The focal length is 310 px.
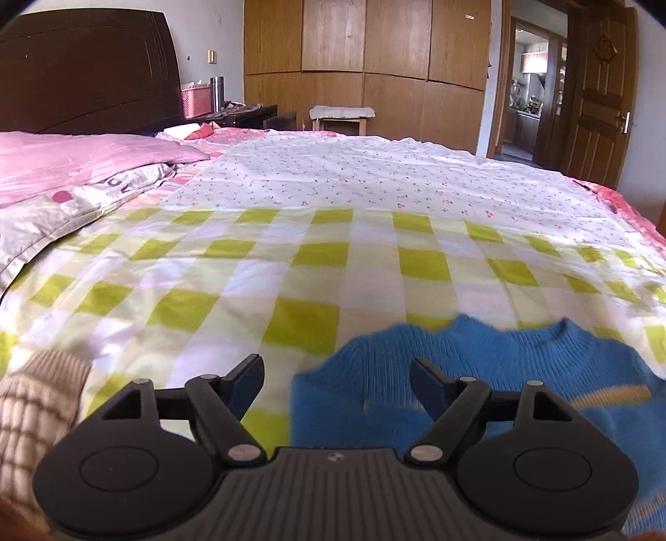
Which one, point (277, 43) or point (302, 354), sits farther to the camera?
point (277, 43)

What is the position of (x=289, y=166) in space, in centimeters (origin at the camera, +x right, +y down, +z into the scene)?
(-10.3, -27.7, 66.0)

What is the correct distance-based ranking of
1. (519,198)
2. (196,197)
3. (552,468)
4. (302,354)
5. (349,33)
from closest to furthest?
1. (552,468)
2. (302,354)
3. (196,197)
4. (519,198)
5. (349,33)

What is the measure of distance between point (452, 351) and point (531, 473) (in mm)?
171

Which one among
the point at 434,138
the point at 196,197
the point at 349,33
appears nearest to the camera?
the point at 196,197

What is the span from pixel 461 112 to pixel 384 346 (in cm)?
211.4

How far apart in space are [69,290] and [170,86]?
1.132 m

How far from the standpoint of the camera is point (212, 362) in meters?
0.206

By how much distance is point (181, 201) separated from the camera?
50.4cm

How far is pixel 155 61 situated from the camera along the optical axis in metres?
0.802

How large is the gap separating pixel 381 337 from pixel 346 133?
1.751m

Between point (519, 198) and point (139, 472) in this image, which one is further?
point (519, 198)

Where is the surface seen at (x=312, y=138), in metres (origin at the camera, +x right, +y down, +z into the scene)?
(-0.073, -0.499, 0.940)

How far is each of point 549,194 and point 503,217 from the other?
1.057ft

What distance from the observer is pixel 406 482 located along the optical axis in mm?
51

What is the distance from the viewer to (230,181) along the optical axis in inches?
23.02

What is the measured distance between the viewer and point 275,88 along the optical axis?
5.838 ft

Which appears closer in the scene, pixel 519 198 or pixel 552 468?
pixel 552 468

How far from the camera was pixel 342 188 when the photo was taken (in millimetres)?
540

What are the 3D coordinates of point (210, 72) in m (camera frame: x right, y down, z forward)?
(-0.723, -1.259, 1.374)

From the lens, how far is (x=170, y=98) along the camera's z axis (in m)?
0.968

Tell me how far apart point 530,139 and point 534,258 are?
4887mm

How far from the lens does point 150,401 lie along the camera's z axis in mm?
75
